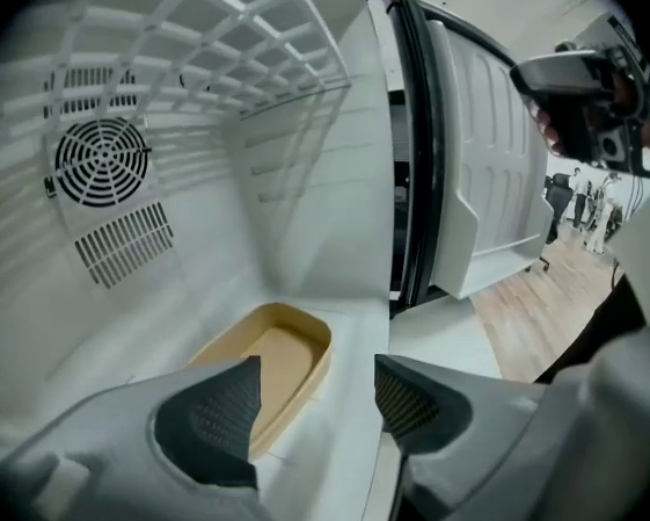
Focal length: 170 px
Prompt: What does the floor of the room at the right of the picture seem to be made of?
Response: Wood or wood-look planks

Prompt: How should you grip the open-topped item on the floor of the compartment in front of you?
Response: Pinch one side wall near the rim

Prompt: Find the distance between the surface at (211, 327) and the camera.
Response: about 19.3 centimetres

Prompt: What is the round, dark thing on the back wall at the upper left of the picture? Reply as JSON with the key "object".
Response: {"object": "fan grille"}

Prompt: How much further from the lens than the surface at (236, 283) is the surface at (411, 324)?
Response: about 3.9 centimetres

Prompt: Depth estimate for the tan container @ (268, 355), please.
Response: about 18.1 centimetres

